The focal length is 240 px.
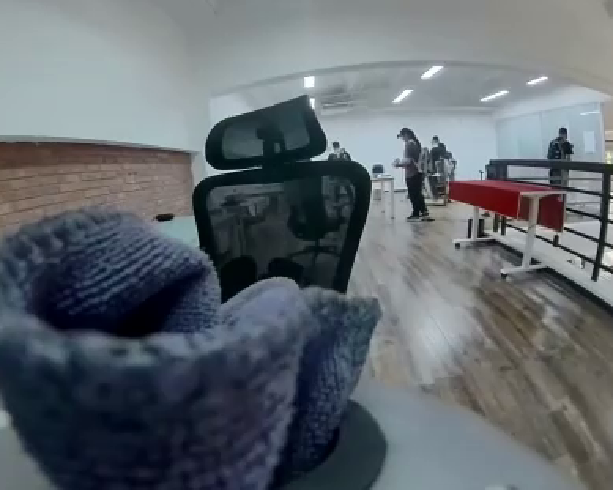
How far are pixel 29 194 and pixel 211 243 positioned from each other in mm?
1168

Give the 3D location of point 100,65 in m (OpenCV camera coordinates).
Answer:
(-1.335, -1.284, 0.986)

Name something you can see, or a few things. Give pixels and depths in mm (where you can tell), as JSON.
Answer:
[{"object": "cloth", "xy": [153, 386]}, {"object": "chair", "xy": [281, 211], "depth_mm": 619}]

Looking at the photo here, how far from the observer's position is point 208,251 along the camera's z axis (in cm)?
68.3

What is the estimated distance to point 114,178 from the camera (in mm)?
1355

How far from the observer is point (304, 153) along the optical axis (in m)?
0.583

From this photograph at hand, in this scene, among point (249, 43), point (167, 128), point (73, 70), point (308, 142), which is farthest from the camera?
point (249, 43)

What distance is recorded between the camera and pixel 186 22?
6.528 ft

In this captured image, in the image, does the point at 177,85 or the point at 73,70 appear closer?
the point at 73,70

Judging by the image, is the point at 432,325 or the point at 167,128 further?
the point at 167,128

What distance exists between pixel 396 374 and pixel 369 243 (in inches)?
84.94

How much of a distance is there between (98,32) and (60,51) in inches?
17.51

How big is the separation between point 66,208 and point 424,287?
2.728 meters

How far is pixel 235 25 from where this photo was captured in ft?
6.950

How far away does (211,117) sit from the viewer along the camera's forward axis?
249.3 centimetres

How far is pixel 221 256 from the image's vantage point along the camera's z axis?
67.1 cm

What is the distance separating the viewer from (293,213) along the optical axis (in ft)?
1.999

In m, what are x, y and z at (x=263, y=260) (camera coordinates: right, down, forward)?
(-0.112, 0.043, 0.633)
